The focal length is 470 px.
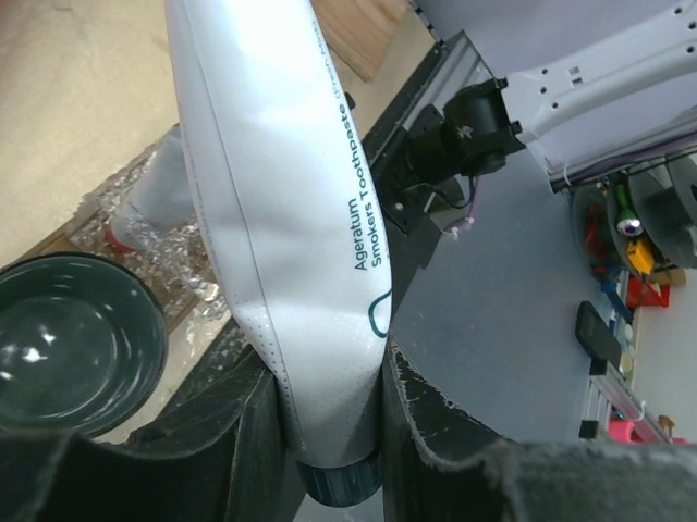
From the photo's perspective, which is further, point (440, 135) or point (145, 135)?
point (440, 135)

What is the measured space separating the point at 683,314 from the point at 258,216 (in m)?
3.355

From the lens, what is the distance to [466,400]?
553 millimetres

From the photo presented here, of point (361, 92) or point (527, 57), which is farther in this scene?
point (527, 57)

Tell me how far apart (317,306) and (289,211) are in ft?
0.077

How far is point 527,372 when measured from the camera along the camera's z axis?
648 mm

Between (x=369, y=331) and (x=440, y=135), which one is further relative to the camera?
(x=440, y=135)

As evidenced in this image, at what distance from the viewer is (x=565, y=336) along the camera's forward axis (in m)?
0.733

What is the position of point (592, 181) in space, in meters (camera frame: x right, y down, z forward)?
(0.425, -0.139, 0.802)

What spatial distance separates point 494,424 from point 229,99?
0.582m

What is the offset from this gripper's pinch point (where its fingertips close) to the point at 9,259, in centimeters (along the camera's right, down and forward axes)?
(-21.9, -2.6, 16.3)

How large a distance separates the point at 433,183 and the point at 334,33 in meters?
0.208

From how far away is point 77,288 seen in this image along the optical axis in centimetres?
26.5

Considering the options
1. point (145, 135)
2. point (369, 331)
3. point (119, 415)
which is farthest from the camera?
point (145, 135)

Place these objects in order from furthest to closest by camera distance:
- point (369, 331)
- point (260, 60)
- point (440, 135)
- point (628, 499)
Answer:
point (440, 135), point (369, 331), point (260, 60), point (628, 499)

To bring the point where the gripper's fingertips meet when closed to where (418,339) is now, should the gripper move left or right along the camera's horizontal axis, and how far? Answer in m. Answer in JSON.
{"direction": "right", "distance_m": 0.082}

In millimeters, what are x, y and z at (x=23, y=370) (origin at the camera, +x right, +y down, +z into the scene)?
(-189, 64, 275)

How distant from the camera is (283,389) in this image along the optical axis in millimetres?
107

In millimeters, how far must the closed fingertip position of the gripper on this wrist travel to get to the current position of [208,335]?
265

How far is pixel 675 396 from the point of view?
8.185ft

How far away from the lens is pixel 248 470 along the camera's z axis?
75mm

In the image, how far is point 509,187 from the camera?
28.38 inches

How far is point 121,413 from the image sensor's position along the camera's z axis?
0.230m

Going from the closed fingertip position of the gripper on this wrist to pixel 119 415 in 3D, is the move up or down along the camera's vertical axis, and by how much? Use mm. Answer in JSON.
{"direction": "down", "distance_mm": 50}

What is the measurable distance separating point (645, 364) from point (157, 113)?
309.5cm

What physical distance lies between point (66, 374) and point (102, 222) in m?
0.096

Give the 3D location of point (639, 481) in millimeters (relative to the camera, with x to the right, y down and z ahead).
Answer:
(20, 15, 31)
